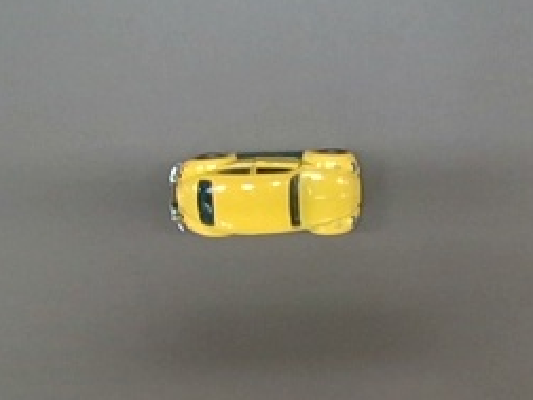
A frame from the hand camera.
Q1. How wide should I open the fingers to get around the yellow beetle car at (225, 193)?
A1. approx. 4.7 cm

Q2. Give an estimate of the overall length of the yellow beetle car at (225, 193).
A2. approx. 10.7 cm

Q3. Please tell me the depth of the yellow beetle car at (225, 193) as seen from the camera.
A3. approx. 45.4 cm

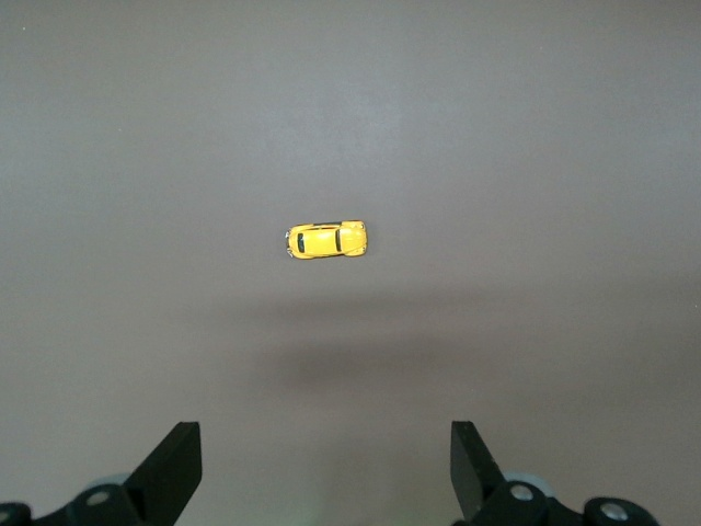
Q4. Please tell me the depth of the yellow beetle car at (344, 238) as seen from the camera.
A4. approx. 56.8 cm

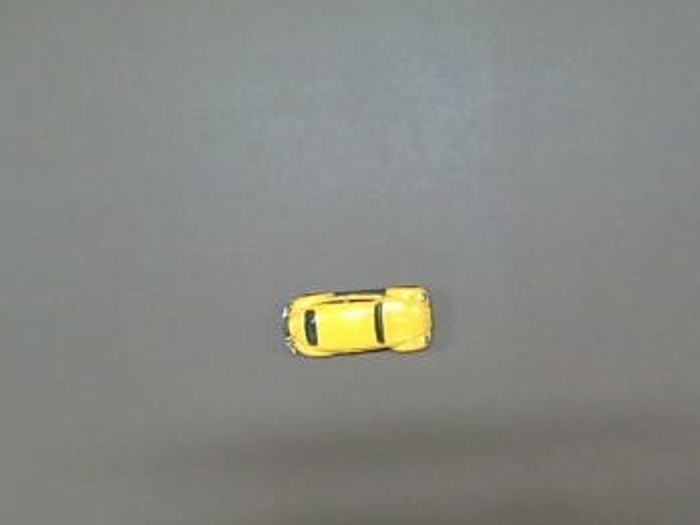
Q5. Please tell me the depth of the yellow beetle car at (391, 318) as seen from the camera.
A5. approx. 56.8 cm

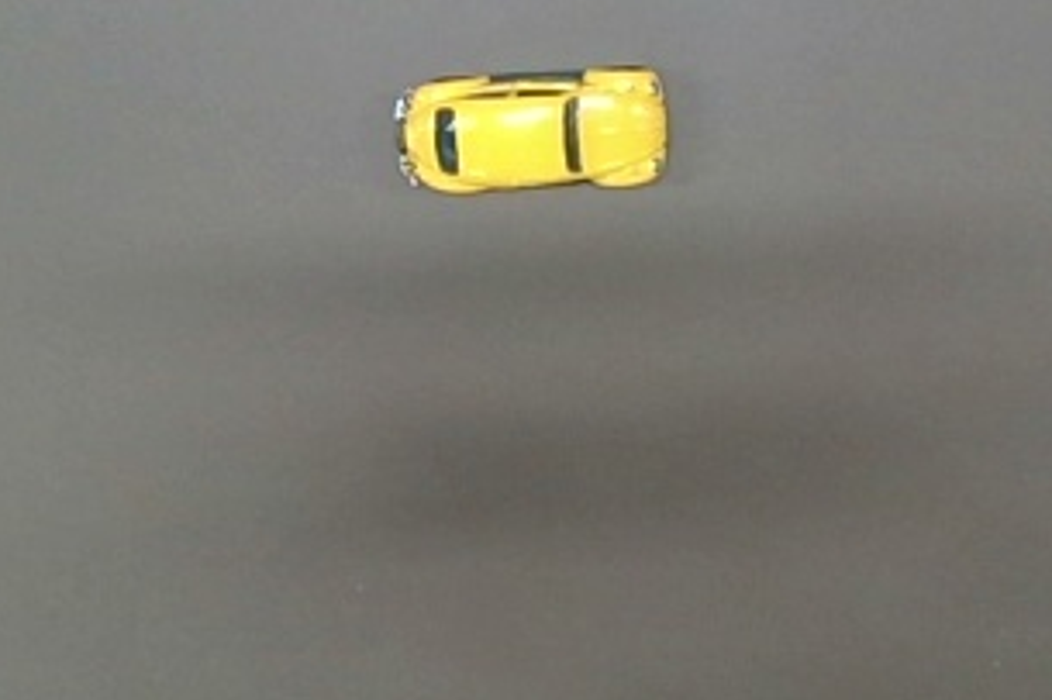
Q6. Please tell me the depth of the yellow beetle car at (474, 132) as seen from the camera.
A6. approx. 52.7 cm

